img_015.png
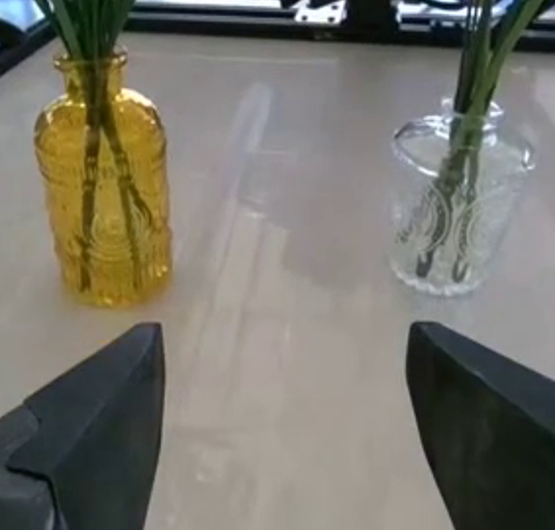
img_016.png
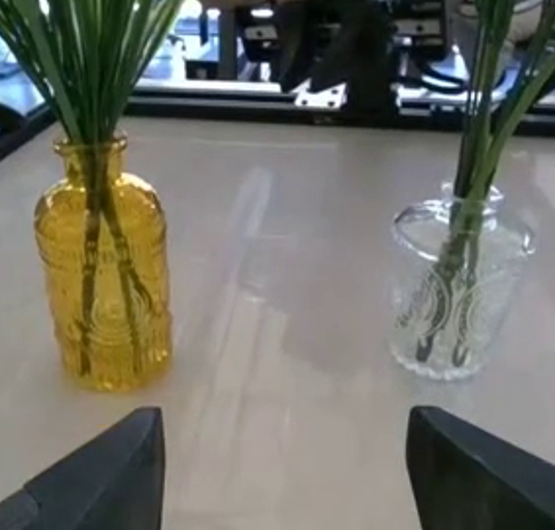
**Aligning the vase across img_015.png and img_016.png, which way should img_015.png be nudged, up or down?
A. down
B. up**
A. down

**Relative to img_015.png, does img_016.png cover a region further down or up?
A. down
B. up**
B. up

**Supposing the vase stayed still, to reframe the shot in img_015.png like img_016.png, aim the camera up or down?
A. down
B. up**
B. up

